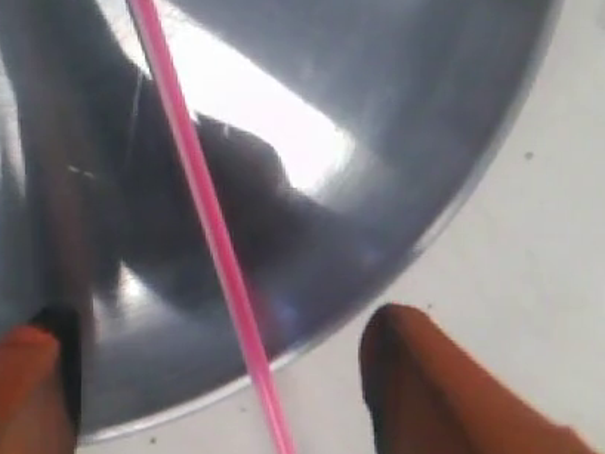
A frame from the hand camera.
1. Is the spot at pixel (x=119, y=37) out past 30 cm from the camera? Return a boolean.
False
2. depth of the stick @ (x=181, y=126)
(in centimetres) Reply in plain English.
Estimated at 16.6 cm.
3. The spot at pixel (x=555, y=15) and the stick @ (x=181, y=126): distance? (in centimetres) Reply in plain English.
Approximately 9.0 cm.
4. Depth estimate for the spot at pixel (x=235, y=391), please. (in centimetres) Reply in plain English.
It's about 17.4 cm away.
